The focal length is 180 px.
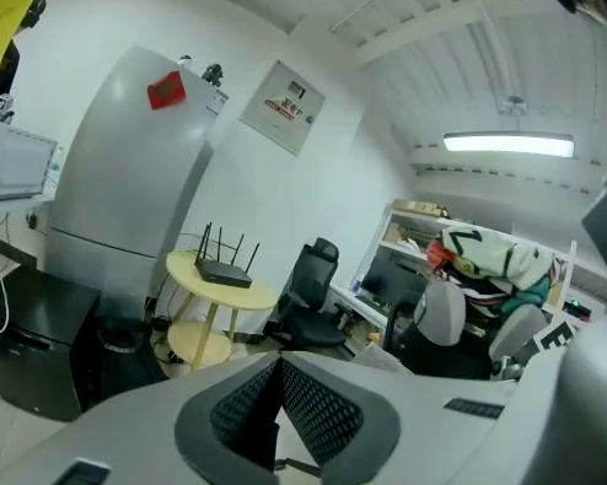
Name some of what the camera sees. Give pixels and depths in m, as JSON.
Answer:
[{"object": "router", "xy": [224, 273], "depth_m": 0.785}]

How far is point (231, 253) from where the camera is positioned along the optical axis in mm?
1218

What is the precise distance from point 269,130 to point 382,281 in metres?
1.785

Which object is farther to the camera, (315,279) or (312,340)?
(315,279)

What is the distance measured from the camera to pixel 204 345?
0.736 metres

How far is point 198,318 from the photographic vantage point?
45.95 inches

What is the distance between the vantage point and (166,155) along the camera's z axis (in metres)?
0.633

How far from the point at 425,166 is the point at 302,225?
2.756 m

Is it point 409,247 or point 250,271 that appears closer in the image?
point 250,271

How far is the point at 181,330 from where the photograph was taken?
876 mm

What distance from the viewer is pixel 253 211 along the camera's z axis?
126.8cm

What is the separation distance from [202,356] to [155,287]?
0.631m

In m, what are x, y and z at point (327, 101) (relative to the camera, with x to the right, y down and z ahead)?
(0.223, -1.184, 1.374)

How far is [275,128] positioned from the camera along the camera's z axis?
3.948 ft

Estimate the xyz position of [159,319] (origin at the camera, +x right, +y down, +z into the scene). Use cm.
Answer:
(-103.0, 54.8, 102.7)

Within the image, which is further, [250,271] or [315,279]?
[315,279]

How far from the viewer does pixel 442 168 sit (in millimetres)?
2676

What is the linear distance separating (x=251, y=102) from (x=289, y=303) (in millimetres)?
1488
